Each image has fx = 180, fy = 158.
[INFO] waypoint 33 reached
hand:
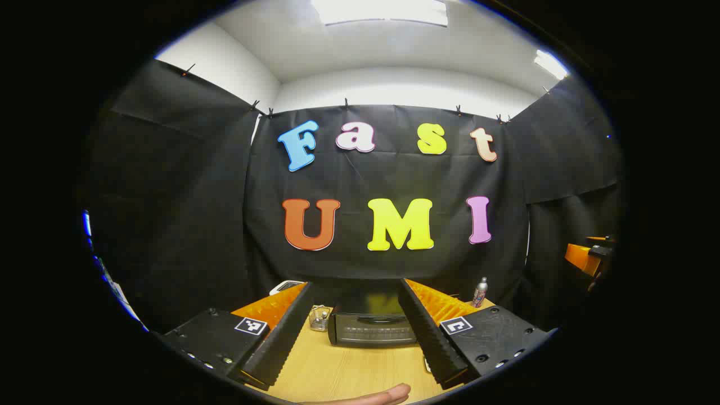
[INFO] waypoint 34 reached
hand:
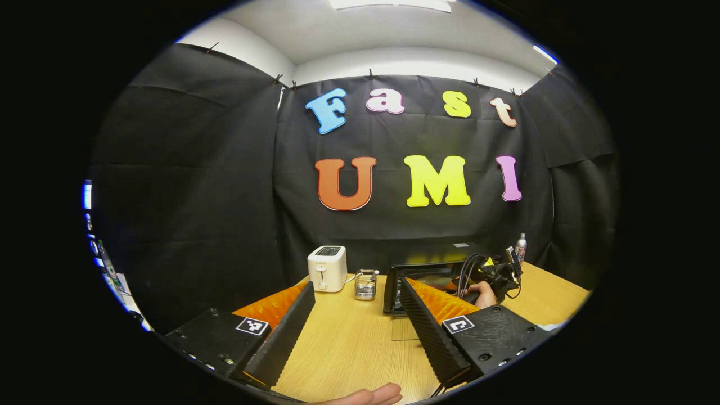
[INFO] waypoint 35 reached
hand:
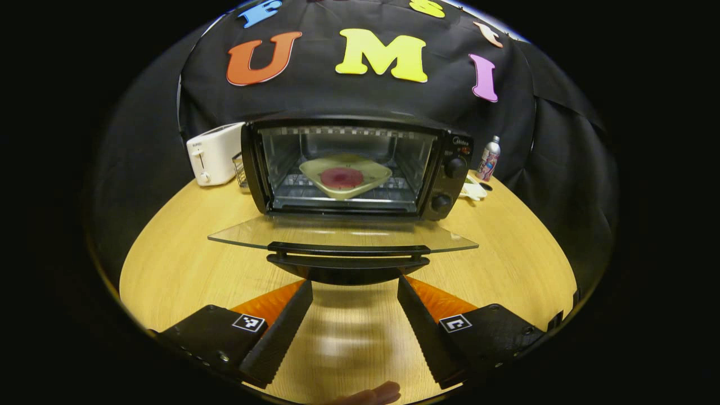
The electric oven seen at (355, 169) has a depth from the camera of 0.322 metres.
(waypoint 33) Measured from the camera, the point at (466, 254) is 0.747 metres away.
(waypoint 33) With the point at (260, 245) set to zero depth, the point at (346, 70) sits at 0.785 metres.
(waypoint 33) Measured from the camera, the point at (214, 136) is 0.650 metres away.
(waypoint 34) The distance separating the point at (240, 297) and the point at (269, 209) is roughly 0.526 metres.
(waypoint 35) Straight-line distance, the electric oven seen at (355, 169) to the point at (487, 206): 0.341 metres.
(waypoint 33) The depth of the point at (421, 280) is 0.753 metres.
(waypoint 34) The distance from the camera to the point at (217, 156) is 0.568 metres.
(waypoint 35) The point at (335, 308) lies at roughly 0.176 metres from the camera.
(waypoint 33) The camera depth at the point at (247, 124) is 0.851 metres.
